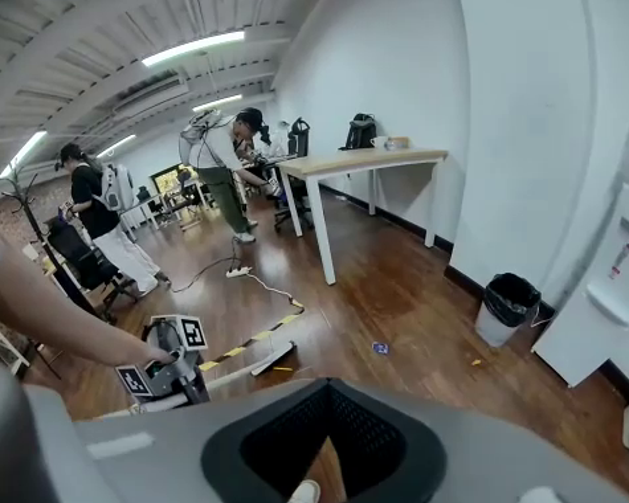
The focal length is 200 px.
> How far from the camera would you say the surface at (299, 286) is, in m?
1.387 m
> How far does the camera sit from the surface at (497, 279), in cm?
69.8 cm
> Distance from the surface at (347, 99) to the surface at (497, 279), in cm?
228.5 cm
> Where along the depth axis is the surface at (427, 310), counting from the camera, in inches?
38.5 in
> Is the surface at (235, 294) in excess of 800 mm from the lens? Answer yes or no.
Yes
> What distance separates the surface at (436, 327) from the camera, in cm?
86.9 cm
